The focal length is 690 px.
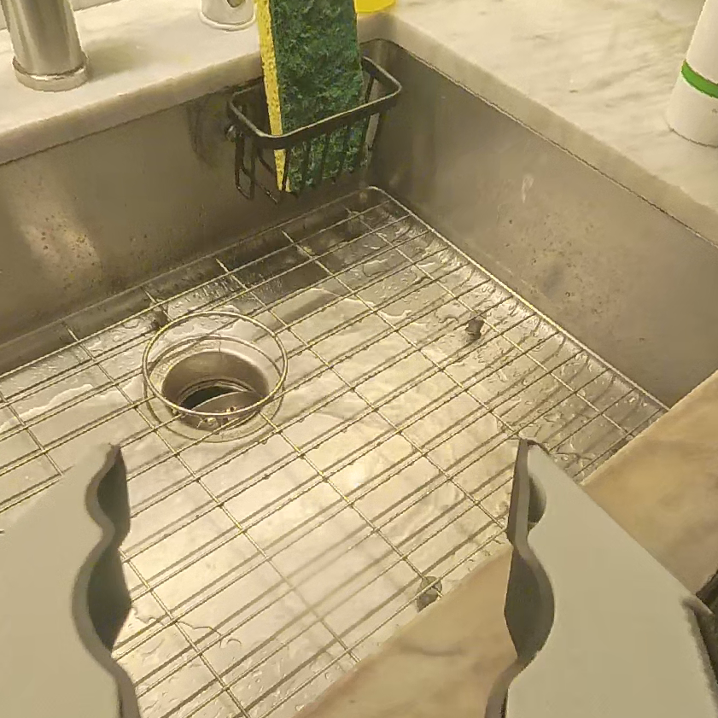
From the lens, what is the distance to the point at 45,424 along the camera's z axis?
0.533m

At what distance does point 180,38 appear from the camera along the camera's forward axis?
1.995ft

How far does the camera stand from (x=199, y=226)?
2.178ft

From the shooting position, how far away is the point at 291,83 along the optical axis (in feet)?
2.012

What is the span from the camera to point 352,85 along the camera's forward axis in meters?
0.654

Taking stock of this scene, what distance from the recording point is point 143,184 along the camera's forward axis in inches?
23.52
